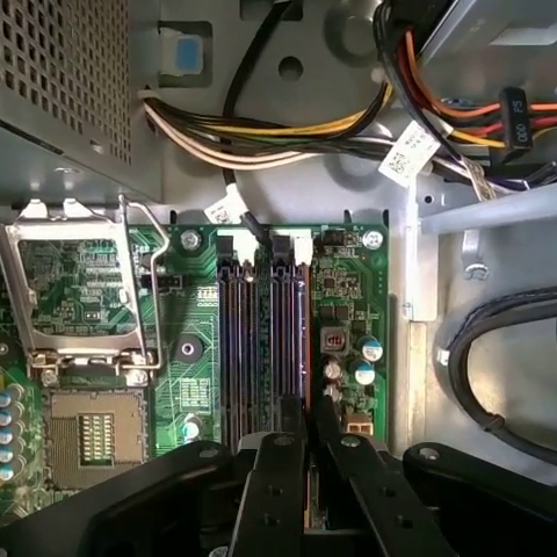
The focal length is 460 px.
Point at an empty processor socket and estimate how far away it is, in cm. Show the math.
Position in the image: (94, 435)
Endpoints: (49, 439), (145, 439)
Span in pixels = 145 - 49 = 96 px
Actual span ≈ 3.9 cm
Depth = focal length * actual span / span in pixels = 460 * 3.9 / 96 = 18.7 cm
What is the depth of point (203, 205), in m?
0.19
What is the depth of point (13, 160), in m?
0.10
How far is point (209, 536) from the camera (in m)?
0.11
